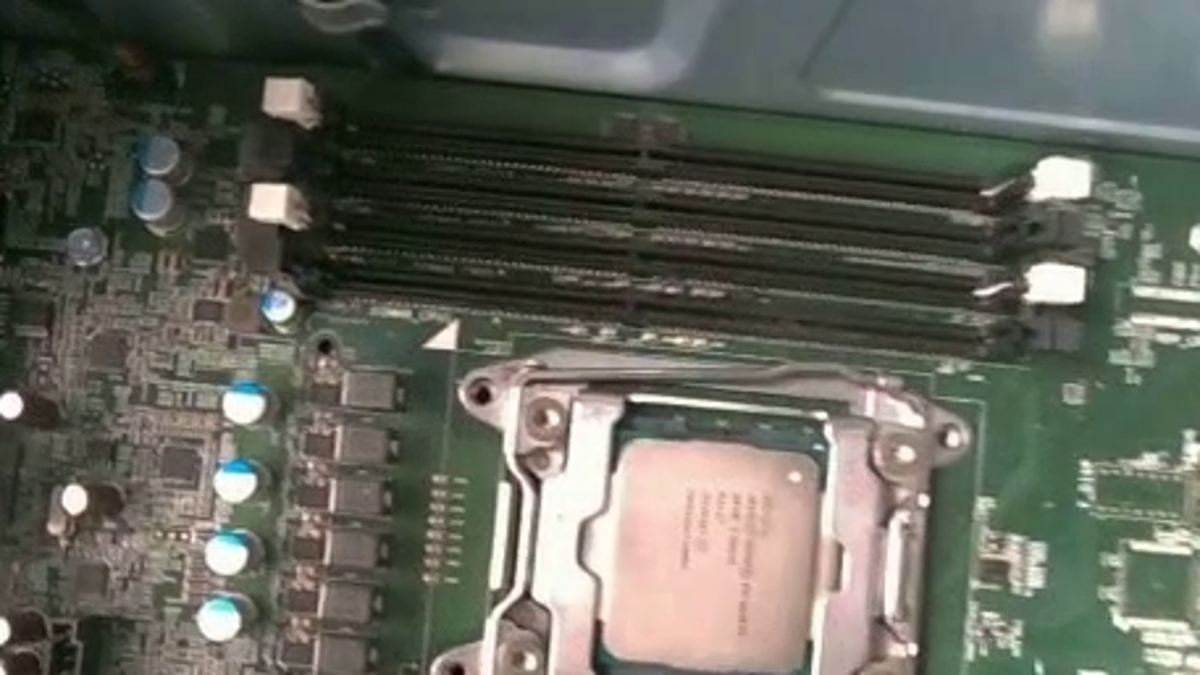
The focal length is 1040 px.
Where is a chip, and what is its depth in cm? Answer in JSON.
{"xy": [707, 539], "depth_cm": 20.3}
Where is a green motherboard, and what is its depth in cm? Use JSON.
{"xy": [1161, 558], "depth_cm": 21.4}
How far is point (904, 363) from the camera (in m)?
0.215
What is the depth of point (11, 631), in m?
0.195
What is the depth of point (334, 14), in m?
0.194
